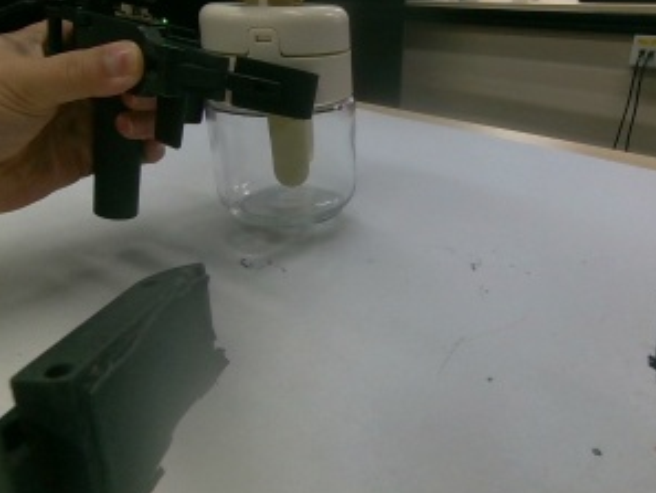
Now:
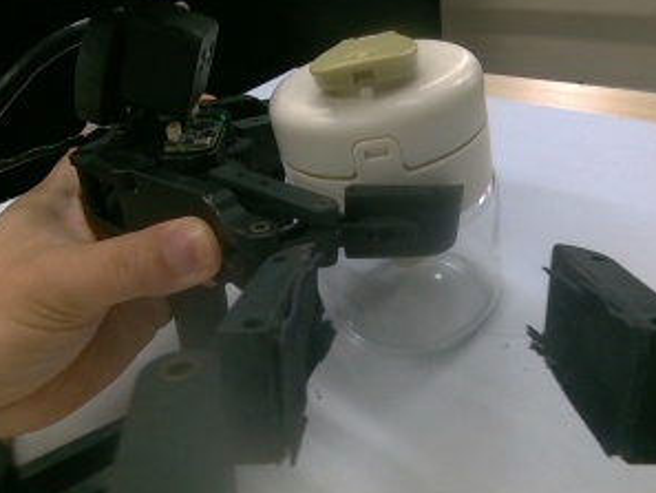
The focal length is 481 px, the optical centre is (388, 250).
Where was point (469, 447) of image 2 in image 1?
[393, 296]
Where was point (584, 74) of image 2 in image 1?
hidden
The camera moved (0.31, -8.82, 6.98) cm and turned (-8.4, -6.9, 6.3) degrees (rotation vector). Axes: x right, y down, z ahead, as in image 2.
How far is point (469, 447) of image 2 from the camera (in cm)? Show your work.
Same point in image 1: (393, 296)
Lens distortion: small
With the camera's turn undone = (393, 296) rotated by (8.4, 6.9, -6.3) degrees = (452, 221)
Parallax in y = 221 - 447 = -226 px
Pixels from centre = 221 - 250 = -29 px
Depth = (focal length * move down - pixels from centre * move ahead) / parallax = (481 * (-8.82) - (-29) * 6.98) / (-226) = (-4242.42 - (-202.42)) / (-226) = -4040 / (-226) = 17.9 cm
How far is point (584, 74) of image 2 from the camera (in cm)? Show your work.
Same point in image 1: hidden, so can't triangulate
Estimated depth: about 139.2 cm
